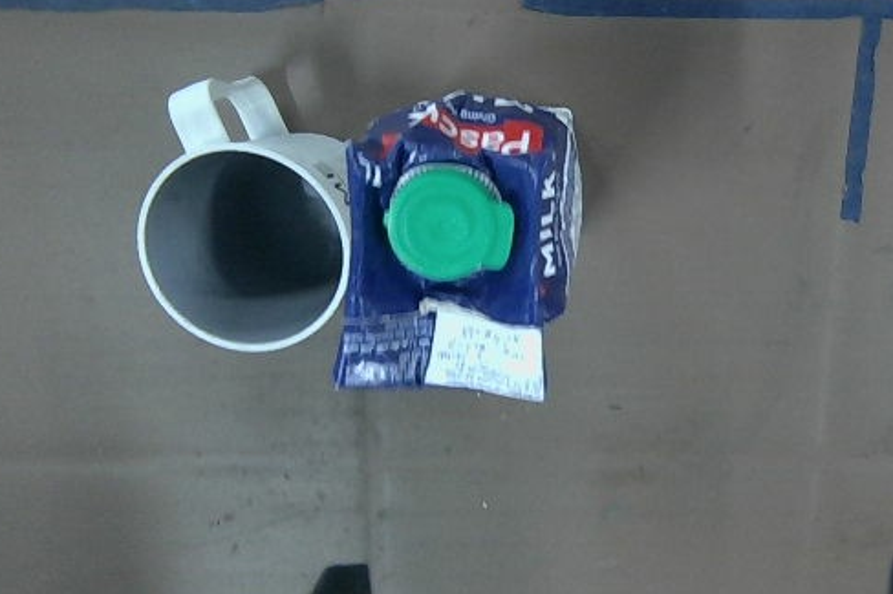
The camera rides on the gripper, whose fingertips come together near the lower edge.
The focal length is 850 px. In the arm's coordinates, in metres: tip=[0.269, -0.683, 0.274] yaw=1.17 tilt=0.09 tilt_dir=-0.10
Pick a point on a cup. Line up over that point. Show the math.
Cup: pixel (242, 234)
Going straight down, the gripper lands at: (575, 291)
Error right in the picture ≈ -0.159 m
Error up in the picture ≈ 0.036 m
Picture right, in the arm's axes = (cos(yaw), sin(yaw)) = (cos(1.17), sin(1.17)) = (0.390, 0.921)
Picture up, in the arm's axes = (-sin(yaw), cos(yaw)) = (-0.921, 0.390)
Move = error right · picture right + error up · picture up = -0.159 · (0.390, 0.921) + 0.036 · (-0.921, 0.390) = (-0.095, -0.132) m
Target = tip + move = (0.269, -0.683) + (-0.095, -0.132) = (0.174, -0.815) m
Length of the move = √((-0.095)² + (-0.132)²) = 0.163 m
Lined up before the move (within 0.02 m)? 0.163 ≥ 0.02, so no
